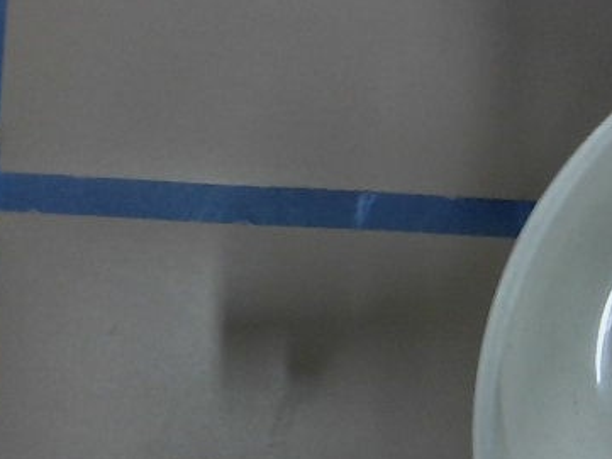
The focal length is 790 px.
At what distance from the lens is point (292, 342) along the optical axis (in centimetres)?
20.3

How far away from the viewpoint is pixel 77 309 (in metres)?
0.206

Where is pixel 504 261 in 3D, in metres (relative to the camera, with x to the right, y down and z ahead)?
(0.050, 0.008, 0.197)

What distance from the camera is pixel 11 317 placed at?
0.681ft

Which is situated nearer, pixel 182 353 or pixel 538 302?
pixel 538 302

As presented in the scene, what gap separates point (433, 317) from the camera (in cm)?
19.9

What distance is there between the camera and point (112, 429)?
207 millimetres

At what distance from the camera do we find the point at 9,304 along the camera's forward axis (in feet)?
0.681

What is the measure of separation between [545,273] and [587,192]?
0.067ft

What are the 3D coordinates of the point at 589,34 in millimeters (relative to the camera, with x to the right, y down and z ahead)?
(72, -50, 193)

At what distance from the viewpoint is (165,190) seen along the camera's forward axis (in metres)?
0.203

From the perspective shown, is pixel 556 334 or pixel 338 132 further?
pixel 338 132

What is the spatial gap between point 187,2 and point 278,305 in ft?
0.263

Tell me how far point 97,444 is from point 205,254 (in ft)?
0.182

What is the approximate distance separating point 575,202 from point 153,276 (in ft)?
0.347

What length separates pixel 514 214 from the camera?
0.643 feet

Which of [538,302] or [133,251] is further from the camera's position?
[133,251]

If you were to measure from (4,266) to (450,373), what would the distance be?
0.380ft

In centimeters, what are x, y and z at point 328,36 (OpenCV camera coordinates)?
(0.6, -4.9, 19.8)

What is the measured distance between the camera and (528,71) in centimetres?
19.4

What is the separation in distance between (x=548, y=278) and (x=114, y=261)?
4.23 inches
